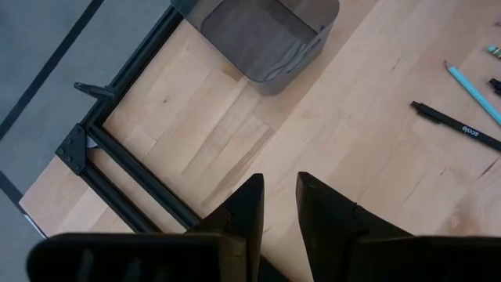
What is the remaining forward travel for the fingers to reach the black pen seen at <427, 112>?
The black pen seen at <427, 112>: 0.220 meters.
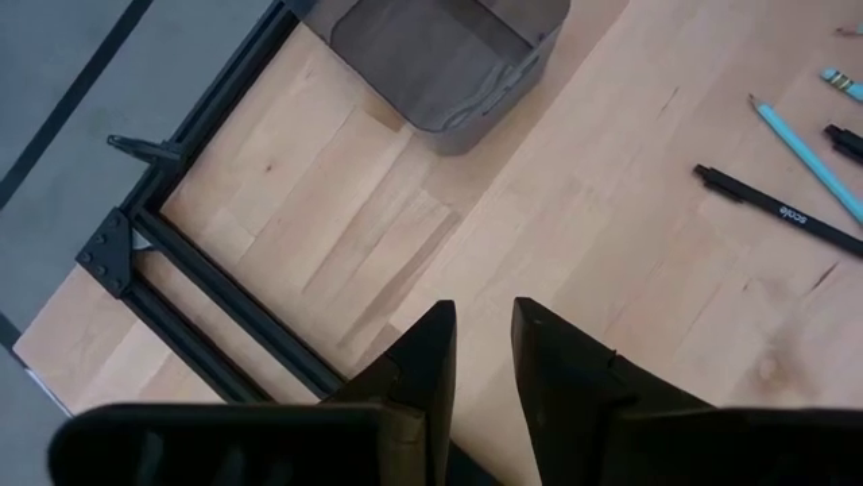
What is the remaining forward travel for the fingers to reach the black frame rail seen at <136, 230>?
The black frame rail seen at <136, 230>: 0.270 meters.
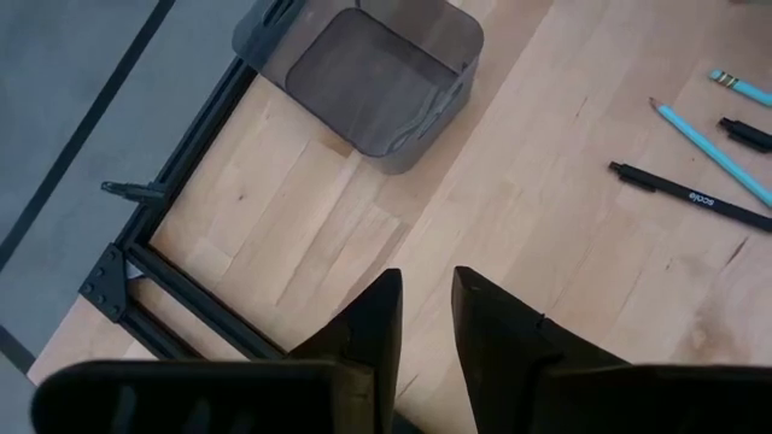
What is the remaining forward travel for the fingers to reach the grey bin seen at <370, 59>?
The grey bin seen at <370, 59>: 0.339 meters.
